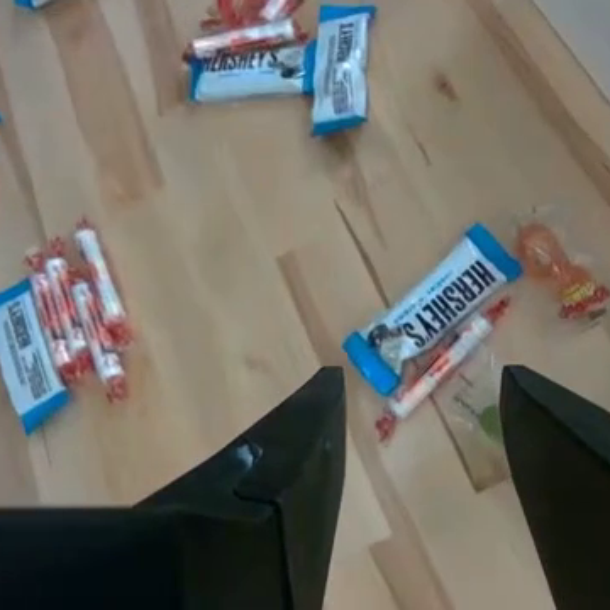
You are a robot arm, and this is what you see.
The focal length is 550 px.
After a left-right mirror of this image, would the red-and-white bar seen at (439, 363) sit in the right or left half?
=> left
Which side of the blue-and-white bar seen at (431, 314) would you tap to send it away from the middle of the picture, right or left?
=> left
